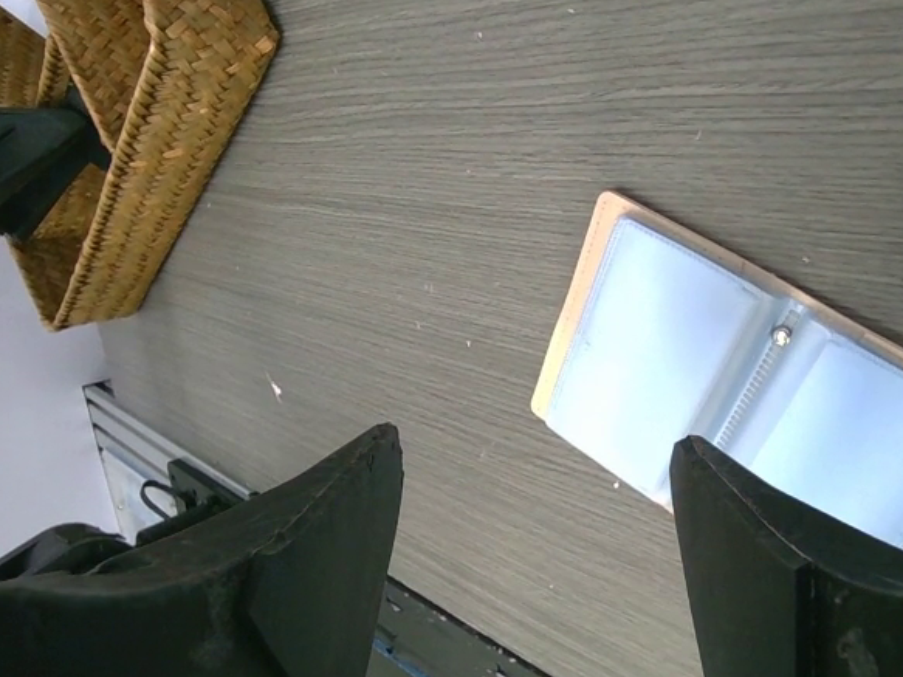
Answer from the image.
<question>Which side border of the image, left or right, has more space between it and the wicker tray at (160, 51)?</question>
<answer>right</answer>
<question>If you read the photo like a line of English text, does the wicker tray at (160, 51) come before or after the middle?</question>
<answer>before</answer>
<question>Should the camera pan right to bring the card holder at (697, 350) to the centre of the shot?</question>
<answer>yes</answer>
